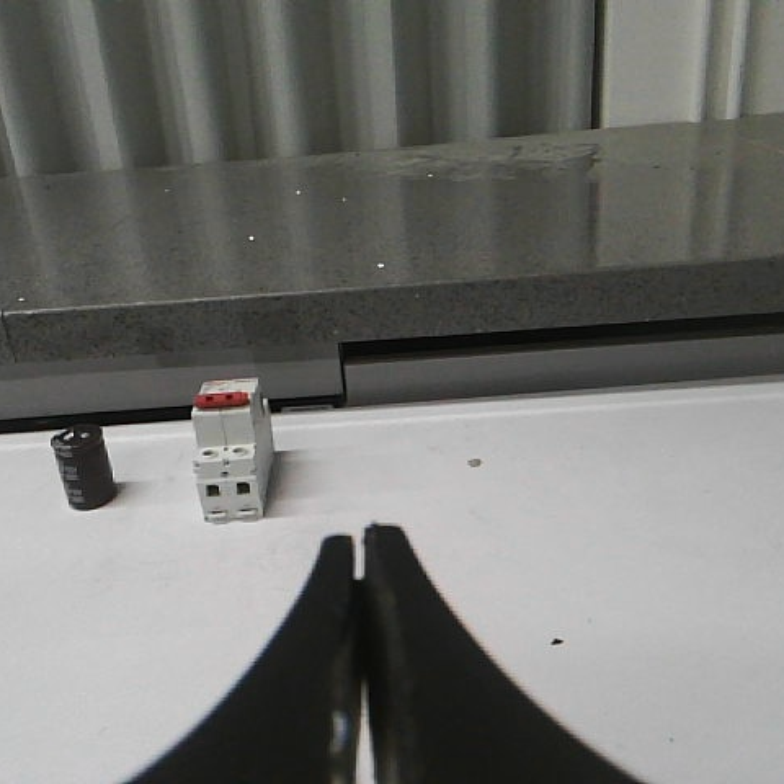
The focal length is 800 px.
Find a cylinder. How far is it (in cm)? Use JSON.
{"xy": [79, 448], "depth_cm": 48.3}
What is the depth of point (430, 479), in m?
0.496
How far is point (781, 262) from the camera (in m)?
0.524
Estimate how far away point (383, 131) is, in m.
1.068
